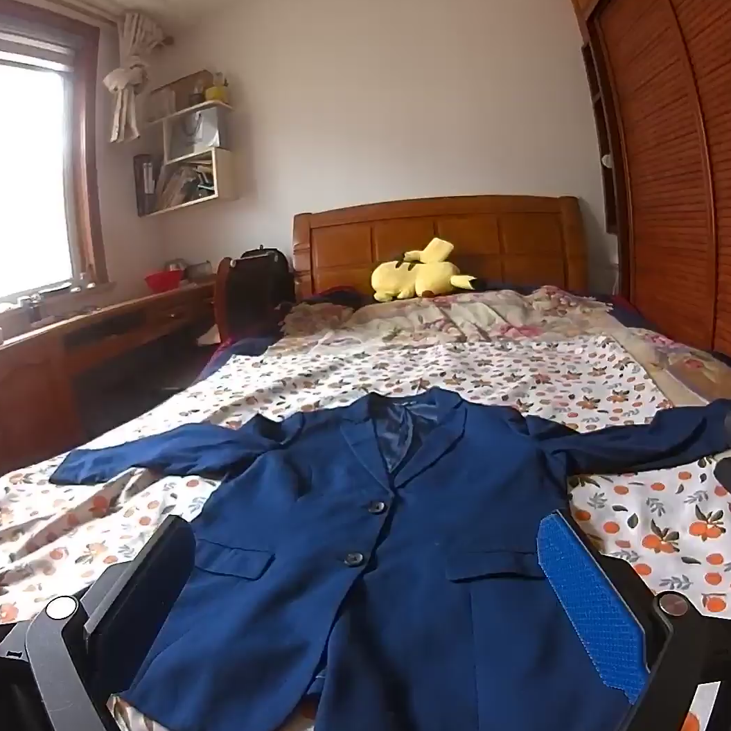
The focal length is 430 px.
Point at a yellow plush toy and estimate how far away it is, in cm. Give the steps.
Position in the image: (423, 273)
Edge pixels: (371, 279), (452, 263)
Size in pixels = sqrt((452 - 371)^2 + (279 - 263)^2) = 83 px
Physical size: about 37.9 cm
Distance from the camera = focal length * physical size / size in pixels = 430 * 37.9 / 83 = 196.3 cm
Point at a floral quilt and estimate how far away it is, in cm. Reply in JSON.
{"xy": [673, 523], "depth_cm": 39.2}
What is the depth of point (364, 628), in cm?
31.6
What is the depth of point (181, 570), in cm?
9.4
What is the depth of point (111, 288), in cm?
189.0
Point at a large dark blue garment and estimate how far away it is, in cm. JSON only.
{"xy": [366, 545], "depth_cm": 43.8}
